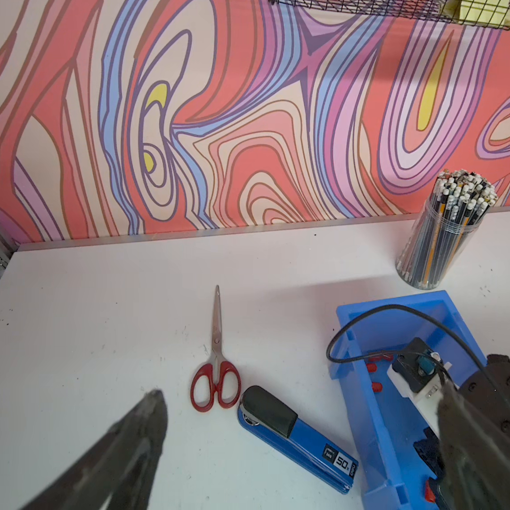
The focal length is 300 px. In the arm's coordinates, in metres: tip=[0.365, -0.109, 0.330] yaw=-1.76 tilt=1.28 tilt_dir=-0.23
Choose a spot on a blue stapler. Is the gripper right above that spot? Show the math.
Blue stapler: pixel (265, 415)
Going straight down, the gripper lands: below the image
Error right in the image ≈ -0.004 m
Error up in the image ≈ 0.078 m
Image right, in the arm's axes = (cos(yaw), sin(yaw)) = (cos(-1.76), sin(-1.76)) = (-0.188, -0.982)
Image up, in the arm's axes = (-sin(yaw), cos(yaw)) = (0.982, -0.188)
Move = error right × image right + error up × image up = -0.004 × (-0.188, -0.982) + 0.078 × (0.982, -0.188) = (0.077, -0.011) m
Goal = tip + move = (0.365, -0.109) + (0.077, -0.011) = (0.442, -0.120) m
Length of the move = √(0.077² + (-0.011)²) = 0.078 m
Lined up (within 0.02 m)? 0.078 ≥ 0.02, so no
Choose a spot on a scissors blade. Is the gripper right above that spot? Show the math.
Scissors blade: pixel (217, 303)
Going straight down, the gripper lands: below the image
Error right in the image ≈ -0.090 m
Error up in the image ≈ 0.245 m
Image right, in the arm's axes = (cos(yaw), sin(yaw)) = (cos(-1.76), sin(-1.76)) = (-0.188, -0.982)
Image up, in the arm's axes = (-sin(yaw), cos(yaw)) = (0.982, -0.188)
Move = error right × image right + error up × image up = -0.090 × (-0.188, -0.982) + 0.245 × (0.982, -0.188) = (0.258, 0.042) m
Goal = tip + move = (0.365, -0.109) + (0.258, 0.042) = (0.623, -0.067) m
Length of the move = √(0.258² + 0.042²) = 0.261 m
Lined up (within 0.02 m)? 0.261 ≥ 0.02, so no
